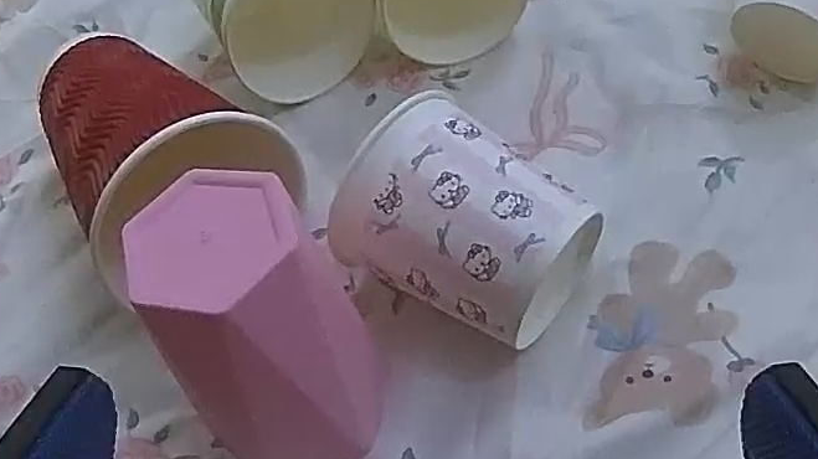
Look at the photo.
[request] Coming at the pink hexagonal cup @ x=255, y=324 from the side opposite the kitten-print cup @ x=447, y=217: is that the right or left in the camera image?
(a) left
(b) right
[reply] (a)
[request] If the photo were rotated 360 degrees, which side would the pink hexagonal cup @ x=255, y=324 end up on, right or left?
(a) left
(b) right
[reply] (a)
